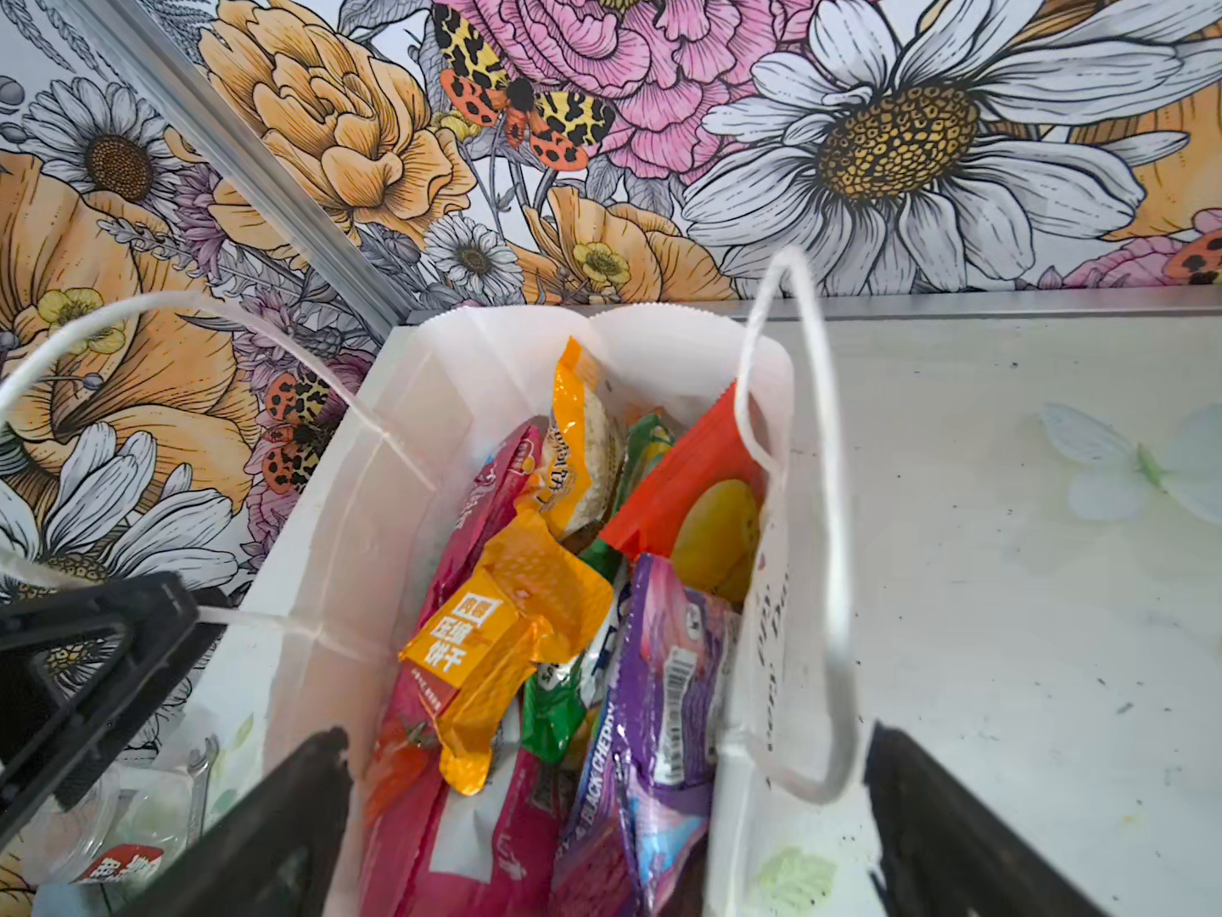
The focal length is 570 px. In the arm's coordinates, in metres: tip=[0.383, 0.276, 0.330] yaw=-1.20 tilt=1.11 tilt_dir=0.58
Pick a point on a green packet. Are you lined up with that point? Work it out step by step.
Green packet: pixel (566, 689)
Where the gripper would land if lowered straight down: (718, 799)
Offset right in the picture ≈ -0.047 m
Offset up in the picture ≈ 0.031 m
Picture right, in the arm's axes = (cos(yaw), sin(yaw)) = (cos(-1.20), sin(-1.20)) = (0.362, -0.932)
Picture up, in the arm's axes = (-sin(yaw), cos(yaw)) = (0.932, 0.362)
Move = offset right × picture right + offset up × picture up = -0.047 × (0.362, -0.932) + 0.031 × (0.932, 0.362) = (0.012, 0.055) m
New position = tip + move = (0.383, 0.276) + (0.012, 0.055) = (0.395, 0.331) m
Distance to move = √(0.012² + 0.055²) = 0.056 m
Lined up (within 0.02 m)? 0.056 ≥ 0.02, so no
